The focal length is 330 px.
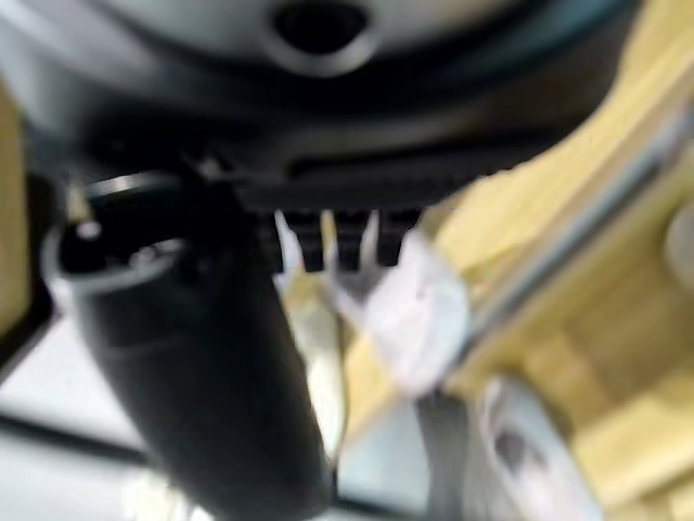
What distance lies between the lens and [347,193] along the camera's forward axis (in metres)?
0.06

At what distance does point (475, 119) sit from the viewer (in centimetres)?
4.6

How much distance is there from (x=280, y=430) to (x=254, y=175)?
0.05 metres

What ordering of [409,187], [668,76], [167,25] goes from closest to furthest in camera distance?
[167,25]
[409,187]
[668,76]

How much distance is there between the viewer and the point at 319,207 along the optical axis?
72mm

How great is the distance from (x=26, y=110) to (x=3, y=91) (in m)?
0.26

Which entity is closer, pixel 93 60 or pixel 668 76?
pixel 93 60

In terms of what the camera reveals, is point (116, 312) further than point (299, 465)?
No

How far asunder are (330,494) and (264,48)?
10.6 cm

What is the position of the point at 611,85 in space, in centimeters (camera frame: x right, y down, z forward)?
(4.1, -2.8, 5.0)

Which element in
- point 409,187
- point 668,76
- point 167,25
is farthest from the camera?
point 668,76

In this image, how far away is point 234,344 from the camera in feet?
0.17

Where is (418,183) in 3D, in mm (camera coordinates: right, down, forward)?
(13, -16, 60)

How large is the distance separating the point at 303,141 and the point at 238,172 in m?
0.01

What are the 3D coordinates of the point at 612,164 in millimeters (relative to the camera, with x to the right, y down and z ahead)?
(124, -49, 152)

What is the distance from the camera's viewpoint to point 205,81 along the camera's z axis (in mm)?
41

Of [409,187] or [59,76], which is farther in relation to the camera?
[409,187]

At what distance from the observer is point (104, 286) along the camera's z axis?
43 mm

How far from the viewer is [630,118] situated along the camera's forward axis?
144 mm

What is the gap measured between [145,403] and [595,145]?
19.7 centimetres

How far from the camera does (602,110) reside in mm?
152

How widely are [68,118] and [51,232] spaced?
356 mm

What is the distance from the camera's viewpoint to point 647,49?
5.50 inches
